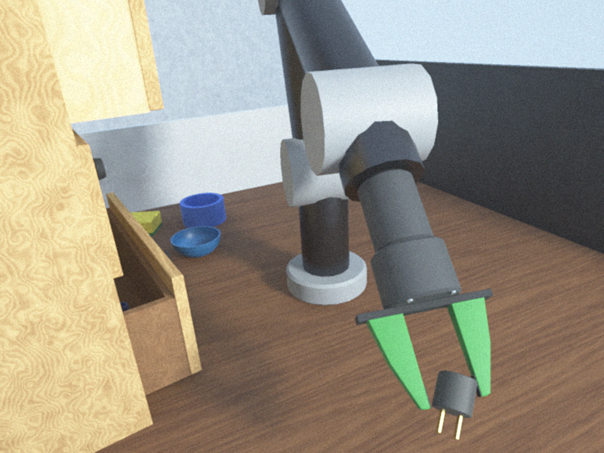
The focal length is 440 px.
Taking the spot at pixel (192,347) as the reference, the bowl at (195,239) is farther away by 35.7 cm.
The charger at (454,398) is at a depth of 30.3 cm.
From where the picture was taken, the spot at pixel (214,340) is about 57.9 cm away.
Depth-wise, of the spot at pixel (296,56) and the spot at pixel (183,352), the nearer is the spot at pixel (183,352).
